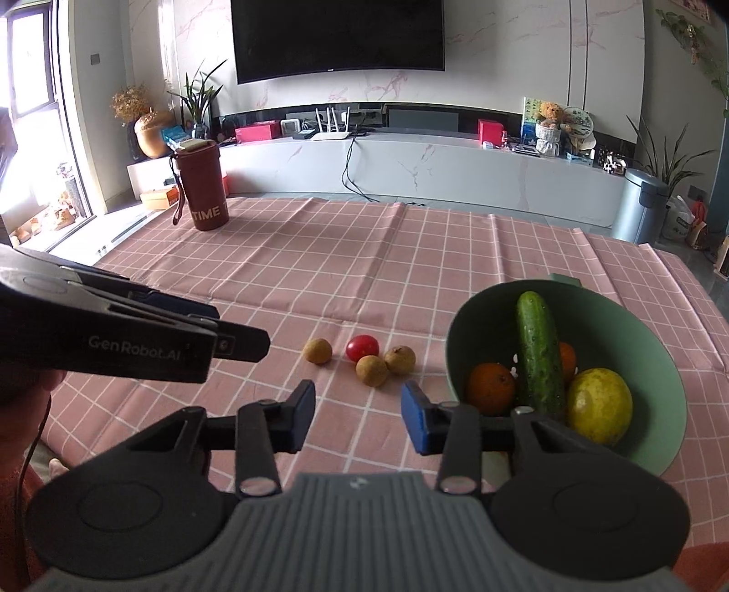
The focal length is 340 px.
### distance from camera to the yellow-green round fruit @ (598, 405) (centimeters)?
18.9 centimeters from the camera.

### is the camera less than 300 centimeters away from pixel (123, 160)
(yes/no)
Yes.

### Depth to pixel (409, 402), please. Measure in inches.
Looks like 4.5 inches.

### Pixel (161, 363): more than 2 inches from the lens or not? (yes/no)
Yes.

